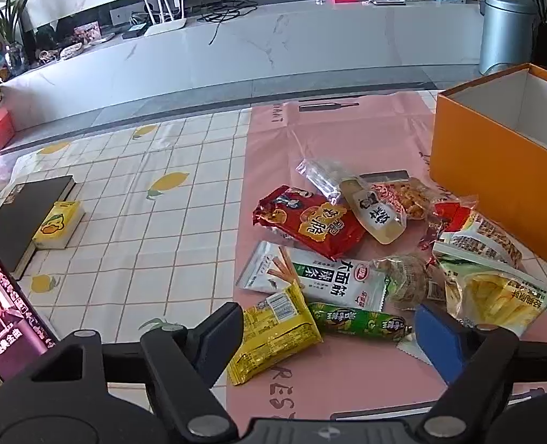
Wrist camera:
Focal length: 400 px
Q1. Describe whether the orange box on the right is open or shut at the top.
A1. The orange box is open at the top.

Q2. Along the viewing direction, how far away is the black book seen at 31,210? (in mm) Answer in a sentence.
A2. Along the camera's viewing axis, the black book seen at 31,210 is 514 millimetres out.

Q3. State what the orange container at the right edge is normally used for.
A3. holding or storing items

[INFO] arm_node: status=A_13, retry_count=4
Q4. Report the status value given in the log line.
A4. A_13

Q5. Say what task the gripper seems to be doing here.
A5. picking up packaged snacks

Q6. Find which of the spot seen at 322,272 and the checked tablecloth seen at 155,231 lies farther from the camera. Answer in a sentence.
A6. From the camera's viewpoint, the farther of the spot seen at 322,272 and the checked tablecloth seen at 155,231 is the checked tablecloth.

Q7. Work out how far the pink mat seen at 273,135 is from the black book seen at 31,210. (in mm) Answer in a sentence.
A7. The vector from the pink mat seen at 273,135 to the black book seen at 31,210 has a length of 378 millimetres.

